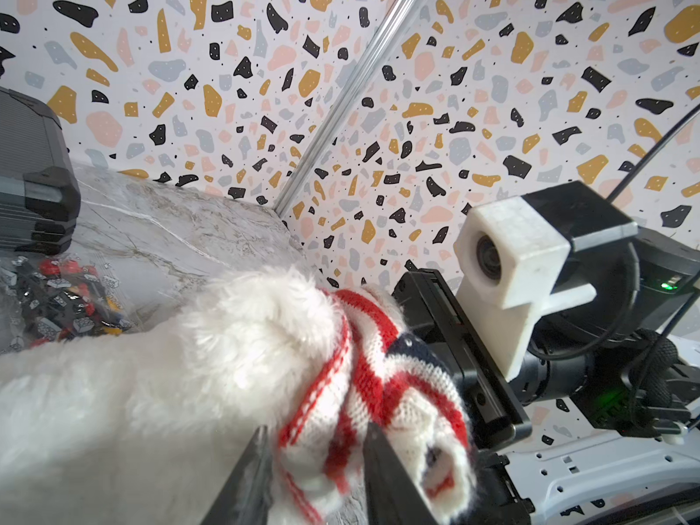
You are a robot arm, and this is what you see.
For the point at (556, 113) and the red-white-navy knitted sweater located at (379, 363), how much farther from the camera is the first? Measure in centimeters. Tell me briefly.
Looks like 59.8 cm.
Ranking the point at (473, 173) and the point at (106, 324) by distance from the camera, which comes out farther? Answer in a sentence.
I think the point at (473, 173).
Need to know the nearer one: the point at (19, 258) or the point at (12, 431). Answer in a sentence.
The nearer one is the point at (12, 431).
Work out how far the point at (649, 194) is from the camera's viewpoint. Measure in centimeters. Answer in a sentence.
That's 63.4 cm.
So is the point at (341, 126) further from the camera than 40 cm, would you say? (Y/N)
Y
How far is the red-white-navy knitted sweater located at (379, 363) to the point at (19, 258)? Measure in centimeters. Answer in a sentence.
That's roughly 40.2 cm.
